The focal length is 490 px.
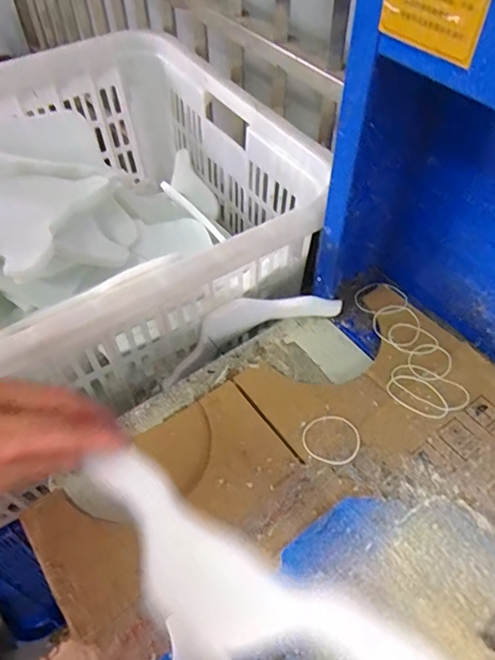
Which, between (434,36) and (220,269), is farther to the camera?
(220,269)

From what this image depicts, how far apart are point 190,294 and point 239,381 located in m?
0.133

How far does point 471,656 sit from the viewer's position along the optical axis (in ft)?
1.228

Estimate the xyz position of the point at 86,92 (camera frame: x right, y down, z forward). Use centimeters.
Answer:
(-28.1, -41.5, 86.0)

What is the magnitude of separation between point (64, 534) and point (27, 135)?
69.3 cm

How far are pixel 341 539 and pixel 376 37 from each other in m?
0.408

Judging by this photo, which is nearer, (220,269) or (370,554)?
(370,554)

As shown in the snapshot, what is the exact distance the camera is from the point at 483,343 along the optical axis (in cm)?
56.2

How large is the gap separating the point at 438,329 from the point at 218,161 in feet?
1.458

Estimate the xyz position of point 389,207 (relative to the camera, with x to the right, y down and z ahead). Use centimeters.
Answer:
(16.1, -13.8, 55.7)

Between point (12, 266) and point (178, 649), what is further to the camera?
point (12, 266)

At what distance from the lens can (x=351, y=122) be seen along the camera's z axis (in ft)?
1.412

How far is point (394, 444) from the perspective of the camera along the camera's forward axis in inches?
19.52

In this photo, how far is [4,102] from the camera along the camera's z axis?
31.58 inches

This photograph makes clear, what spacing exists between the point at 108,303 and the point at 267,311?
20.9cm

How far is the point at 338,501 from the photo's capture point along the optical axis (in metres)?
0.459

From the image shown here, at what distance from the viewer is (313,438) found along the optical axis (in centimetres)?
50.0

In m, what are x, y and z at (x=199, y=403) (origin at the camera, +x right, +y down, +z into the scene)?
(-0.051, 0.078, 0.525)

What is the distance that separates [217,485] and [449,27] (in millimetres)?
409

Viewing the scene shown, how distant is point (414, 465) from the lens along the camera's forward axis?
0.483 meters

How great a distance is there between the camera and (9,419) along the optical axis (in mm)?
265

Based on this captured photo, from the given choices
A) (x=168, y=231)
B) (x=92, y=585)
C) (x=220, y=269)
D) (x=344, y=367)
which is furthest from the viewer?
(x=168, y=231)

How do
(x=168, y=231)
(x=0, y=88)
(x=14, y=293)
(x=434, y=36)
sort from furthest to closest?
(x=0, y=88) > (x=168, y=231) > (x=14, y=293) > (x=434, y=36)
